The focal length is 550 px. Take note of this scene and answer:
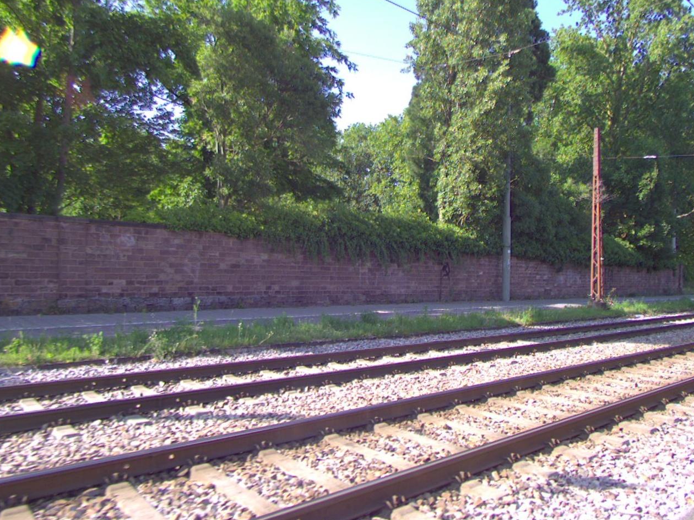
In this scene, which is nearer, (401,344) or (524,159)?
(401,344)

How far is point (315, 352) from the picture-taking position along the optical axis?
1002 centimetres

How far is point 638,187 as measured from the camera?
1422 inches

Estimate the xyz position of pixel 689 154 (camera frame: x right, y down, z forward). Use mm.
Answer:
(26632, -7905, 44059)

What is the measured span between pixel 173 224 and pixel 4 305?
4586 mm

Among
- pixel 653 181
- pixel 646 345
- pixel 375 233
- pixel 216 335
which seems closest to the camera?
pixel 216 335

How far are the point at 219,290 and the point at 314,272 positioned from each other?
3693 millimetres

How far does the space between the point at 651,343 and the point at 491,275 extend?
1336 centimetres

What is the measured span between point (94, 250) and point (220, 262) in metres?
3.63

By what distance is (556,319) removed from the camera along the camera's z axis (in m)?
17.6

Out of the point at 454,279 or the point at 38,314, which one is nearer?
the point at 38,314

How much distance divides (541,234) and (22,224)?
23.5m

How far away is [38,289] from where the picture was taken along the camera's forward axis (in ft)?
42.0

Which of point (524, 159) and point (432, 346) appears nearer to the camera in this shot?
point (432, 346)

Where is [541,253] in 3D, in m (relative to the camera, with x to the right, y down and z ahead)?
(9.72, -0.31, 27.96)

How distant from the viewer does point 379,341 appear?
37.1 feet

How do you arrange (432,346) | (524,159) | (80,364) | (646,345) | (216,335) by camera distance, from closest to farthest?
(80,364) < (216,335) < (432,346) < (646,345) < (524,159)

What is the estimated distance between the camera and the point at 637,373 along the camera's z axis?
8.51m

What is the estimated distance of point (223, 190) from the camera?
53.9 ft

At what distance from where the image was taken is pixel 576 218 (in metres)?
31.7

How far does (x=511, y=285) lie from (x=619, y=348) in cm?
1560

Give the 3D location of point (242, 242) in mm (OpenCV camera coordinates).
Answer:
(-3204, -494, 16650)

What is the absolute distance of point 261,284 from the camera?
1712cm
